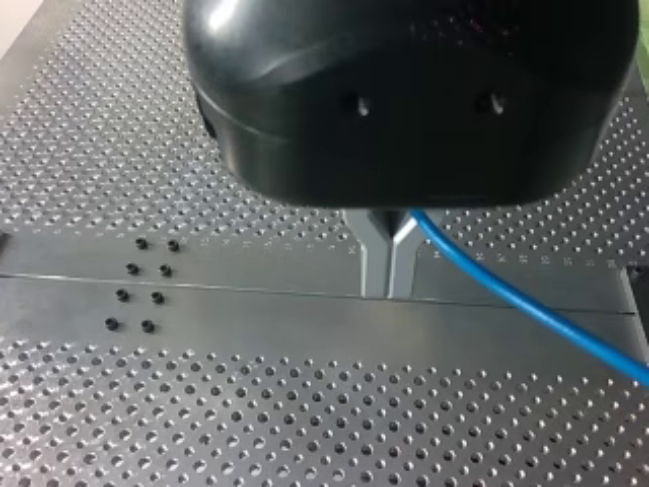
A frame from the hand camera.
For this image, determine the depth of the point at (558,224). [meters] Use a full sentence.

The point at (558,224) is at a depth of 0.598 m.

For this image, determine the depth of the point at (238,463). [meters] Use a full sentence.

The point at (238,463) is at a depth of 0.445 m.

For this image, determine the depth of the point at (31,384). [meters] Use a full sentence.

The point at (31,384) is at a depth of 0.487 m.

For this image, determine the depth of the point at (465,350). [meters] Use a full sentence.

The point at (465,350) is at a depth of 0.505 m.

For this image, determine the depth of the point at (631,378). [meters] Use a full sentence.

The point at (631,378) is at a depth of 0.486 m.

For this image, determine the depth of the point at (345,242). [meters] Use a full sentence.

The point at (345,242) is at a depth of 0.584 m.

